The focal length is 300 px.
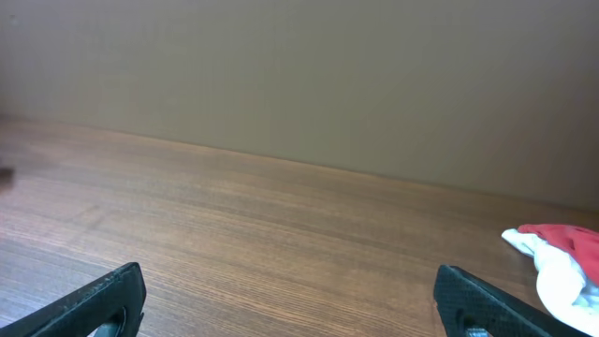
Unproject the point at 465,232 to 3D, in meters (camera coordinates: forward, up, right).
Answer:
(0.454, -0.098, 0.254)

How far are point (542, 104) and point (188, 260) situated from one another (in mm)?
582

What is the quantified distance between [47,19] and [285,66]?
561mm

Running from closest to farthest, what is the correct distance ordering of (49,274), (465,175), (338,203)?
(49,274) < (338,203) < (465,175)

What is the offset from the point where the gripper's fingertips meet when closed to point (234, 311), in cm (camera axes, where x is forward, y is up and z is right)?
(21.0, -11.0, -6.3)

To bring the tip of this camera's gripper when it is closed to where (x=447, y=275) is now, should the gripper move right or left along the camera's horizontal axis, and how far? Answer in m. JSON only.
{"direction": "right", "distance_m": 0.045}

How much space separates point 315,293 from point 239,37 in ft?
1.546

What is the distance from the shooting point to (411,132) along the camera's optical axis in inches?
22.16

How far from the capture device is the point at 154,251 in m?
0.375

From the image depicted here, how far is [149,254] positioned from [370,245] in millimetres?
283

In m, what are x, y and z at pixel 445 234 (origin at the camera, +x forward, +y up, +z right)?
(0.448, -0.099, 0.222)

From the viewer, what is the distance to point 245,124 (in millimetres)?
649

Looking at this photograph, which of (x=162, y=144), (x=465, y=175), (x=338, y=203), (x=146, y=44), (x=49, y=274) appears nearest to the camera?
(x=49, y=274)

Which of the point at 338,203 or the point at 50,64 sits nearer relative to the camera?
the point at 338,203

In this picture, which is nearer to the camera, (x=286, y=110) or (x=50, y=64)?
(x=286, y=110)

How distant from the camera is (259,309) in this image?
12.12 inches

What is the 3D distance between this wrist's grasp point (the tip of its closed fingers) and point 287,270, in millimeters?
281

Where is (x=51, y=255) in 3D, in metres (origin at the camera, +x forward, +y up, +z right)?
(0.357, -0.104, -0.292)

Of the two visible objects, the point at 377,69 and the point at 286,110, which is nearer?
the point at 377,69

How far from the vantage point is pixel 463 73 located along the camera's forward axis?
19.58 inches

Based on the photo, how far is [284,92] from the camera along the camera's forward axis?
0.595 meters

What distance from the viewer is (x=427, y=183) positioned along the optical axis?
0.595m

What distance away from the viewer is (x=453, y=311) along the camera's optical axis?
0.086m

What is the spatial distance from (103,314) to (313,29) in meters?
0.540

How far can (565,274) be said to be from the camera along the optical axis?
330 millimetres

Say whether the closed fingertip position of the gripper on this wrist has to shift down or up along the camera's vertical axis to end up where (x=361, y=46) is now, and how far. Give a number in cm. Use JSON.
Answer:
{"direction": "up", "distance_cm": 24.4}

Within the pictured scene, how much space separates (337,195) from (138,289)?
1.504ft
